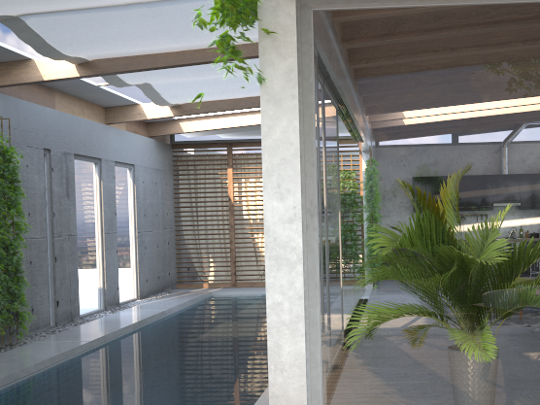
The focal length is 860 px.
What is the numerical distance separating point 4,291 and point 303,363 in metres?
6.62

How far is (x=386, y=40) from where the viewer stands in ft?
15.2

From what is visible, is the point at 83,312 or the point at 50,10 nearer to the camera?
the point at 50,10

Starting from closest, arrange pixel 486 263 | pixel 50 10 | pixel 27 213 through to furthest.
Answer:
pixel 486 263, pixel 50 10, pixel 27 213

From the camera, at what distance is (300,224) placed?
464 cm

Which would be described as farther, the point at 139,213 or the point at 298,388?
the point at 139,213

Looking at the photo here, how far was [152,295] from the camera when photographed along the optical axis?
16.9m

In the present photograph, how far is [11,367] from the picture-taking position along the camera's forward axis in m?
9.03

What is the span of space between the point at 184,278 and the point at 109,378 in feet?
35.2

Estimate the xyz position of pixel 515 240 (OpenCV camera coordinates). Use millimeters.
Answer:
(1315, 202, 4519)

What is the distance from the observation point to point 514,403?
451 cm

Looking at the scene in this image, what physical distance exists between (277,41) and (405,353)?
5.96ft

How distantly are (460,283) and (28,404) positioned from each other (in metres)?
4.46

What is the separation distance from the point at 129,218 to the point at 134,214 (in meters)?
0.18

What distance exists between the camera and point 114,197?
14.9 m

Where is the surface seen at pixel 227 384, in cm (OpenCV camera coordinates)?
(-39, 169, 803)

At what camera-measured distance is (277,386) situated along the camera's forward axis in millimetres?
4649

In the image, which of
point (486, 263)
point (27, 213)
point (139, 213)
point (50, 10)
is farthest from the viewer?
point (139, 213)

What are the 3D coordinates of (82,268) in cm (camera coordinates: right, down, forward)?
(-286, 102, 1354)

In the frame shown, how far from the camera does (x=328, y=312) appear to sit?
184 inches

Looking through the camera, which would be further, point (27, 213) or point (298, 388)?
point (27, 213)

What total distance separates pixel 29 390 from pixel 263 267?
11.0 meters

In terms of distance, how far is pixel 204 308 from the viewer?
588 inches
